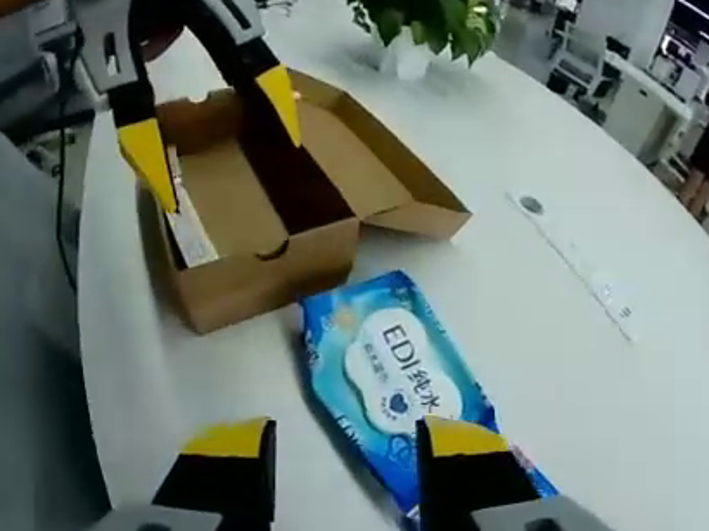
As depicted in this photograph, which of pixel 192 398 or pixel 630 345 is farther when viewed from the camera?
pixel 630 345

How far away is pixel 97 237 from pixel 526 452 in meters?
0.507

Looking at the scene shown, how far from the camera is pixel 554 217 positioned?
19.22 inches

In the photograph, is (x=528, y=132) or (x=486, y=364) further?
(x=528, y=132)

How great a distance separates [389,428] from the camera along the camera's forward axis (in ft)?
0.817

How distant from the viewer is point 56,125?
62.62 inches

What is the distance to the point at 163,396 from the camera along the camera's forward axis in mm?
262

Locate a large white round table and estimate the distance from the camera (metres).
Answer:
(602,374), 0.327 metres

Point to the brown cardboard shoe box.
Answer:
(255, 208)

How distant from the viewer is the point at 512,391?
30.8cm

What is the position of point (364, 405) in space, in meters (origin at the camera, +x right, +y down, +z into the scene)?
(0.008, 0.105, 0.259)

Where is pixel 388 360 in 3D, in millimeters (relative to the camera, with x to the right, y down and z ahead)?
(26, 74, 277)

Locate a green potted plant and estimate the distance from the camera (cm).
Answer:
[421, 6], 56.4 cm

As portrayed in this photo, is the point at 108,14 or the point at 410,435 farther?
the point at 410,435

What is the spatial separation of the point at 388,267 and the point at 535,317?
0.175 metres

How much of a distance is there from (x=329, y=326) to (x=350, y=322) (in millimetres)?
17

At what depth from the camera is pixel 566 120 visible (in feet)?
2.533

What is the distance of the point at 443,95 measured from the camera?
70.2 cm

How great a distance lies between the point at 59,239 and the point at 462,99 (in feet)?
2.546

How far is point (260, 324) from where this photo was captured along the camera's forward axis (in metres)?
0.321

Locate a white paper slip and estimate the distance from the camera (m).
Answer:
(184, 225), 0.297 m
